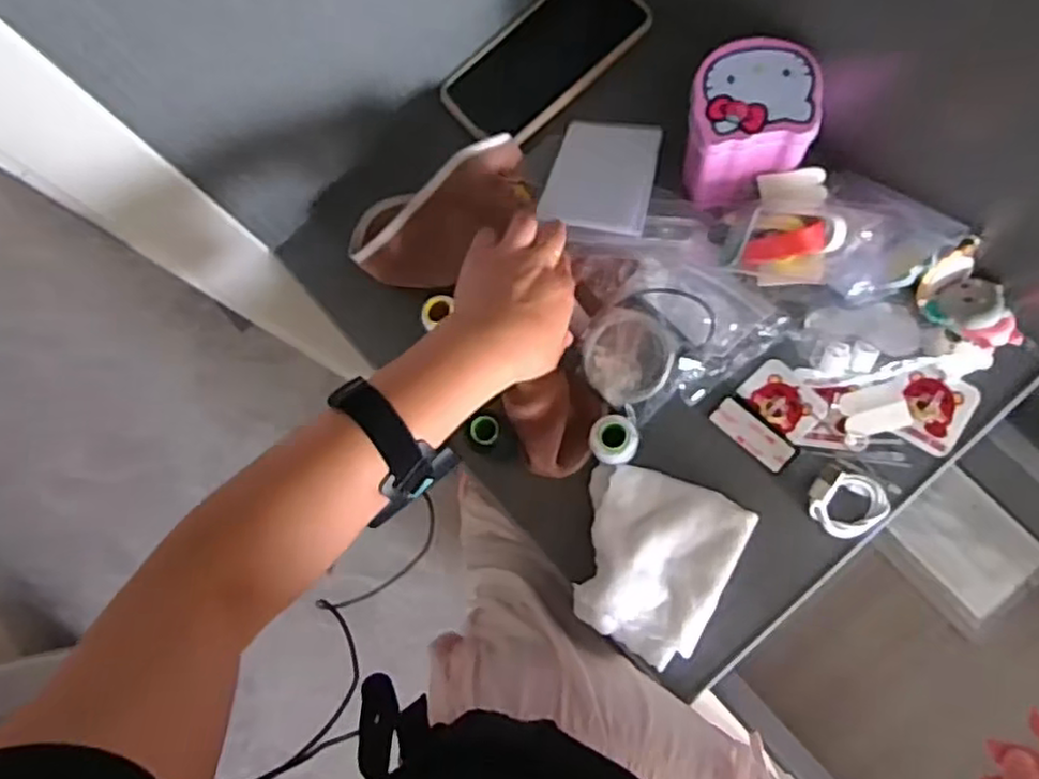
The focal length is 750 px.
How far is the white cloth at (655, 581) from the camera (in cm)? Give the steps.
Endpoints: (705, 487), (625, 650)
Actual span ≈ 12.7 cm
Span in pixels = √((705 - 625)² + (650 - 487)²) = 182 px
Distance from the camera = focal length × actual span / span in pixels = 750 × 12.7 / 182 = 52.3 cm
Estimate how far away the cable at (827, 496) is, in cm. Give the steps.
Endpoints: (807, 503), (891, 504)
Actual span ≈ 5.8 cm
Span in pixels = √((891 - 807)² + (504 - 503)²) = 84 px
Distance from the camera = focal length × actual span / span in pixels = 750 × 5.8 / 84 = 51.8 cm
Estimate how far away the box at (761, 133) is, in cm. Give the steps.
Endpoints: (742, 38), (742, 202)
Actual span ≈ 11.4 cm
Span in pixels = 202 - 38 = 164 px
Distance from the camera = focal length × actual span / span in pixels = 750 × 11.4 / 164 = 52.1 cm
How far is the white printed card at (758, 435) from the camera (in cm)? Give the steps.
Endpoints: (717, 406), (788, 462)
Actual span ≈ 6.5 cm
Span in pixels = √((788 - 717)² + (462 - 406)²) = 90 px
Distance from the camera = focal length × actual span / span in pixels = 750 × 6.5 / 90 = 54.2 cm
